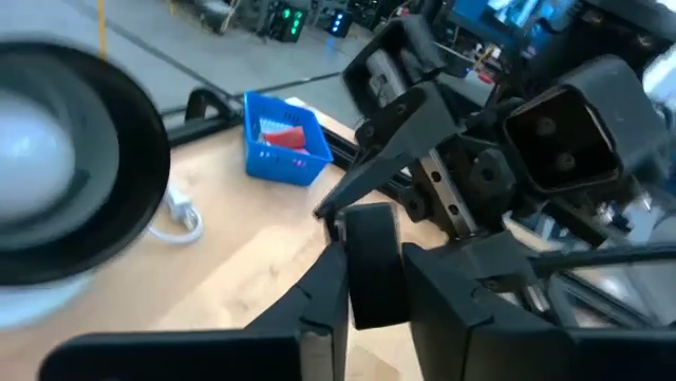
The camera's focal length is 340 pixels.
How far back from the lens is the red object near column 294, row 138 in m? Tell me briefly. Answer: I'd estimate 0.46 metres.
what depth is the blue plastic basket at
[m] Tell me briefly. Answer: Somewhere near 0.43 metres.
